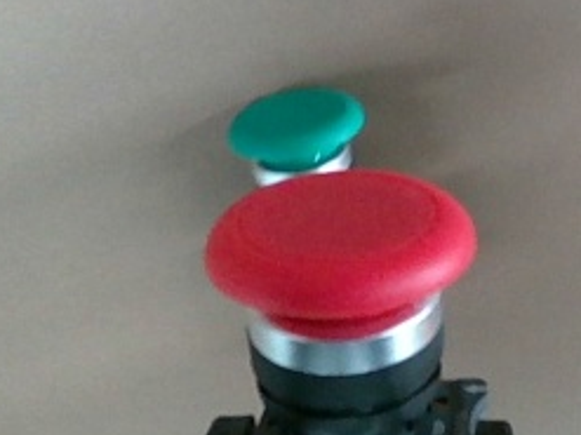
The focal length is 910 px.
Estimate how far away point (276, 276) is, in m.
0.123
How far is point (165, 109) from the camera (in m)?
0.273
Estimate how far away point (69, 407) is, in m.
0.313
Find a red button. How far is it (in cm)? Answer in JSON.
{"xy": [335, 257], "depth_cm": 12.4}
